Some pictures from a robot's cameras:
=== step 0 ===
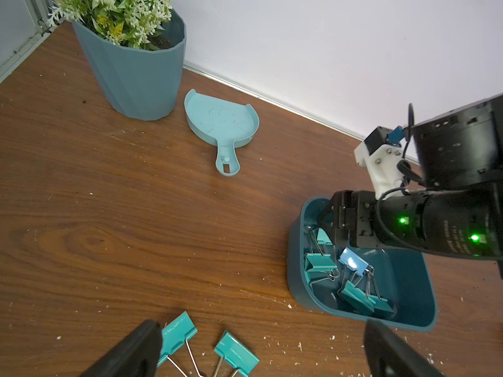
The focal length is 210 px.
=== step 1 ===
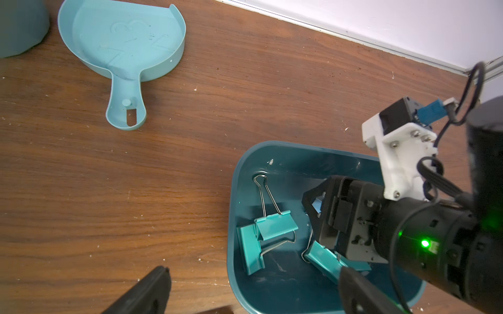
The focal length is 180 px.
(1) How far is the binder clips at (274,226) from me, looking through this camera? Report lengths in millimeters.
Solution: 225 millimetres
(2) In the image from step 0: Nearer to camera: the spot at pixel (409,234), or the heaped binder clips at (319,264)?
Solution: the spot at pixel (409,234)
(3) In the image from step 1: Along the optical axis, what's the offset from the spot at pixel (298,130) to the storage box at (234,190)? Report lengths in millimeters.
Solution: -119 millimetres
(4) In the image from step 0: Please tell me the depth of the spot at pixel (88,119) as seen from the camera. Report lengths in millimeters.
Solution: 345 millimetres
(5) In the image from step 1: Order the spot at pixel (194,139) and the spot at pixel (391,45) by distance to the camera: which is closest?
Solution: the spot at pixel (194,139)
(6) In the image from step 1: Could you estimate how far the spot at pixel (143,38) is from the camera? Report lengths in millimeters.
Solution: 249 millimetres
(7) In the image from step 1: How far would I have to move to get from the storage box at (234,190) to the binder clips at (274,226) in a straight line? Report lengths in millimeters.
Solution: 83 millimetres
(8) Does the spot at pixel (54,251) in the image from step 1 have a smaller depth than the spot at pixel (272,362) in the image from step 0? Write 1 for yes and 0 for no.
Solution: 1
